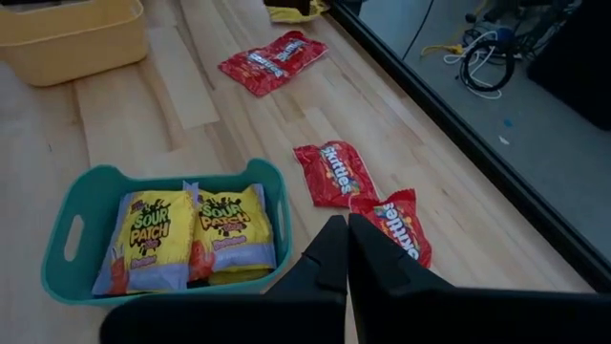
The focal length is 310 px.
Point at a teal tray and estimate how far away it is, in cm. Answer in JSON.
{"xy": [96, 191], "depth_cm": 23.7}
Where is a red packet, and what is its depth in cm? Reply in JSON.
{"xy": [338, 180], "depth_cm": 31.5}
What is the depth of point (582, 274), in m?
0.298
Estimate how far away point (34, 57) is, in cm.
31.4
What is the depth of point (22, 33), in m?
0.360
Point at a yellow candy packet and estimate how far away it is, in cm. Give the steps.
Position in the image: (232, 247)
Edge pixels: (194, 235), (270, 227)
Size in pixels = sqrt((270 - 194)**2 + (235 - 227)**2) = 76 px
Physical size ~ 5.8 cm
Distance = focal length * physical size / size in pixels = 310 * 5.8 / 76 = 23.7 cm
